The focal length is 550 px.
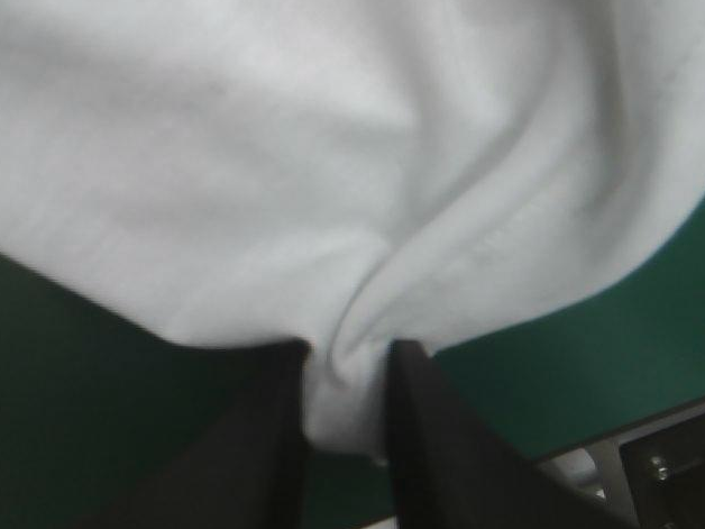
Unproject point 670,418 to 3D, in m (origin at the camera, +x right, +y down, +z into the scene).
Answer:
(0.076, 0.036, 0.136)

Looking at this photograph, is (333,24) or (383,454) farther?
(383,454)

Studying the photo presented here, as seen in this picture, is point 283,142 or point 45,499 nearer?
point 283,142

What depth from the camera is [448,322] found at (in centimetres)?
11.5

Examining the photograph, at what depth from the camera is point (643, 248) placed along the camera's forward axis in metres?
0.11

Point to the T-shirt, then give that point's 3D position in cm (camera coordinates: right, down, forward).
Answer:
[330, 162], at (-0.4, -1.8, 9.9)

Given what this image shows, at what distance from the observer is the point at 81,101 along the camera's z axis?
88 millimetres

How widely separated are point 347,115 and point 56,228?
2.14 inches

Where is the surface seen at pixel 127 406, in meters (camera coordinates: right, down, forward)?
(-0.046, 0.029, 0.116)

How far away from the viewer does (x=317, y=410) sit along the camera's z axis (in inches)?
4.66

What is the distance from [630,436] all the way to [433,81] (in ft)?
0.33

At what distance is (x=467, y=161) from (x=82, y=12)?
0.07m

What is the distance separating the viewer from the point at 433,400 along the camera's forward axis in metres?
0.09

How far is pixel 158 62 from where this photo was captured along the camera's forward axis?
8.6 centimetres

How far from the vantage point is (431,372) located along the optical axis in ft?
0.33

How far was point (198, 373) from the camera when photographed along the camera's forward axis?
0.375 feet
